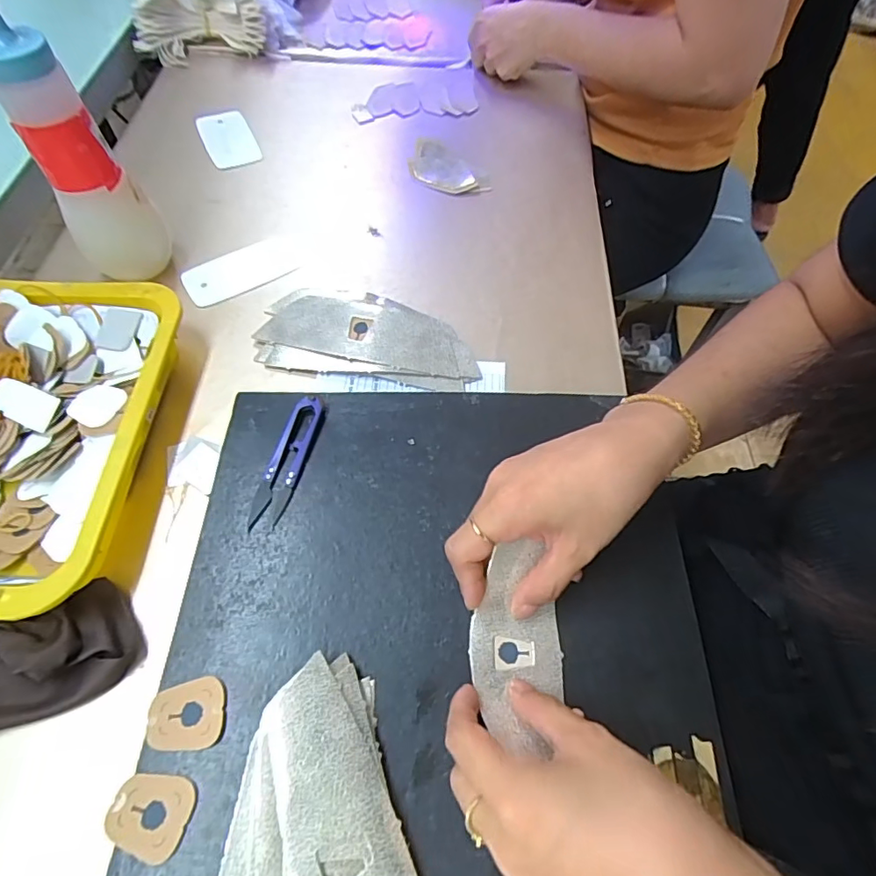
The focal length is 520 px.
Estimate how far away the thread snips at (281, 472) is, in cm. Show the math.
Edges: (310, 396), (251, 532)
True size ≈ 10.0 cm
Apparent size = √((310 - 251)² + (532 - 396)²) = 148 px
Depth = focal length × true size / apparent size = 520 × 10.0 / 148 = 35.1 cm
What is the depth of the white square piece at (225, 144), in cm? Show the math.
Edges: (216, 113), (240, 167)
True size ≈ 6.5 cm
Apparent size = √((240 - 216)² + (167 - 113)²) = 59 px
Depth = focal length × true size / apparent size = 520 × 6.5 / 59 = 57.3 cm
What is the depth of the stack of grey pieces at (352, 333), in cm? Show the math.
Edges: (252, 336), (477, 364)
True size ≈ 19.0 cm
Apparent size = √((477 - 252)² + (364 - 336)²) = 227 px
Depth = focal length × true size / apparent size = 520 × 19.0 / 227 = 43.5 cm
